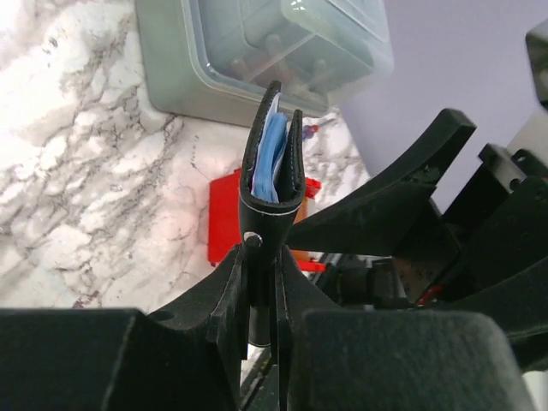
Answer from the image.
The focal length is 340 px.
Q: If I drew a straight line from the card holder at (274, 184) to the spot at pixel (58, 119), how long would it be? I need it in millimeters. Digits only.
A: 283
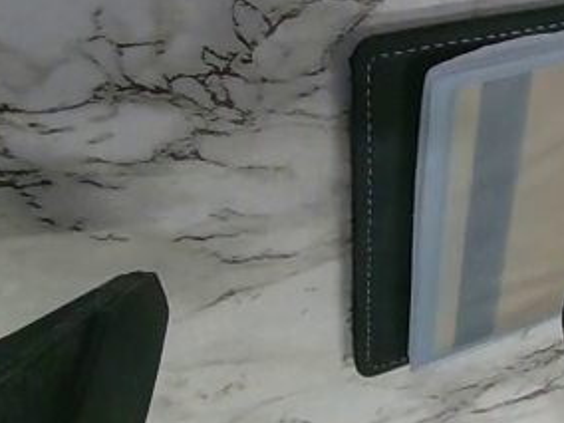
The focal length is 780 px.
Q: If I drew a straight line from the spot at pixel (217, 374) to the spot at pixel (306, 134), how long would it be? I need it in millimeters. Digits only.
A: 75
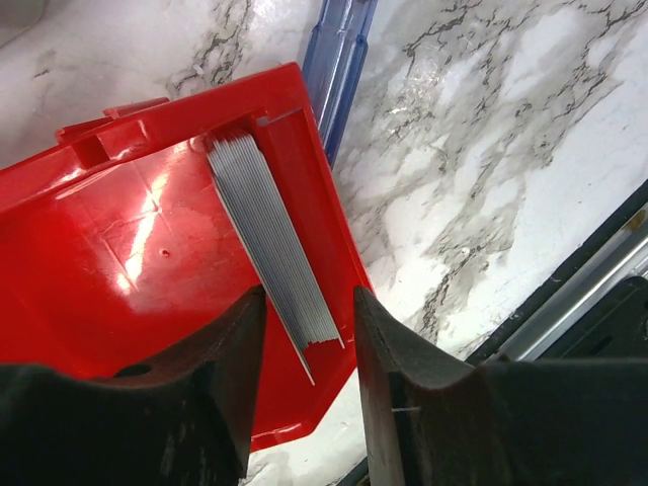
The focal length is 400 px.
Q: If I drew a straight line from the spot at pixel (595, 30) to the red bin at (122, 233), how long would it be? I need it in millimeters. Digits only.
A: 228
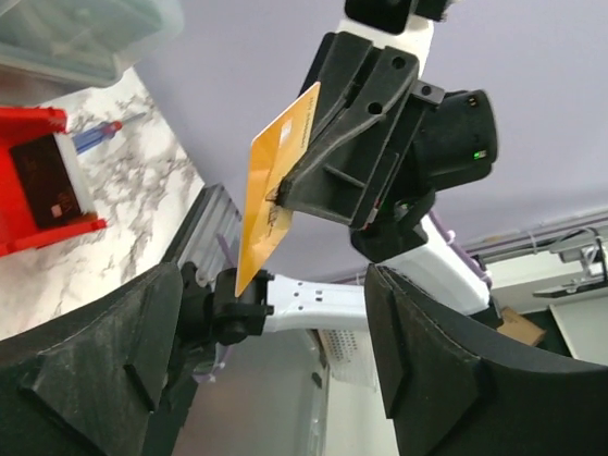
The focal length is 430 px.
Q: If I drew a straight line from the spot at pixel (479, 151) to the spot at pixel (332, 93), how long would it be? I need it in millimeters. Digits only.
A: 137
